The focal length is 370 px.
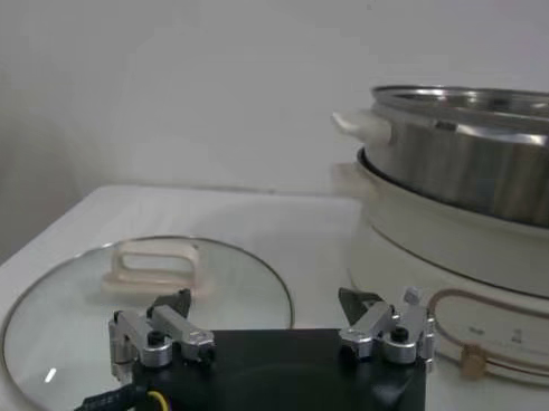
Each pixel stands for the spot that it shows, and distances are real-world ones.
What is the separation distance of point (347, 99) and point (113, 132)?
0.43m

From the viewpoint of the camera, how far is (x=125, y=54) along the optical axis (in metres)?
0.62

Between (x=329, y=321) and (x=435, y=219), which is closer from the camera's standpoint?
(x=435, y=219)

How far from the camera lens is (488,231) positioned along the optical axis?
28.7 cm

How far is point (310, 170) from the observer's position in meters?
0.70

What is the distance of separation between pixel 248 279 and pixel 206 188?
12.73 inches

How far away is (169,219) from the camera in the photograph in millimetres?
573

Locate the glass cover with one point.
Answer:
(134, 293)

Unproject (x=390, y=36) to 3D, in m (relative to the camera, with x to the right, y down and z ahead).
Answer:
(0.186, -0.272, 0.614)

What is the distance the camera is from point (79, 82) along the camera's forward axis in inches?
24.97

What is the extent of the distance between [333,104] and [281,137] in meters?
0.11

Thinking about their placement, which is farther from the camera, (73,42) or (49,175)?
(49,175)

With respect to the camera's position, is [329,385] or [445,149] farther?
[445,149]

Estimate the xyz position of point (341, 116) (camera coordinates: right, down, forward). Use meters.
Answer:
(0.065, -0.087, 0.369)

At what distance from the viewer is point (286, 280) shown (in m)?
0.45

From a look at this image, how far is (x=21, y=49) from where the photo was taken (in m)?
0.61

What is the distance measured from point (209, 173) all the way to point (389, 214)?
432mm

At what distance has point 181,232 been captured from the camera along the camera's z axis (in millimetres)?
537
